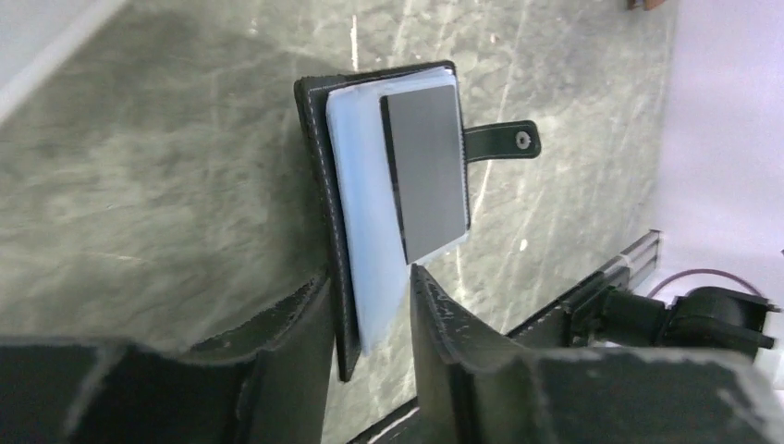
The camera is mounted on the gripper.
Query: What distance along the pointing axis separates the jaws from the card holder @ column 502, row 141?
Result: 100 mm
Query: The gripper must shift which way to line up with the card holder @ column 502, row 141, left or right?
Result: right
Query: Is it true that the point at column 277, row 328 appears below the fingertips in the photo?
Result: yes
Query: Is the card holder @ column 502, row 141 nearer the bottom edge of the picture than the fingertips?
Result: no
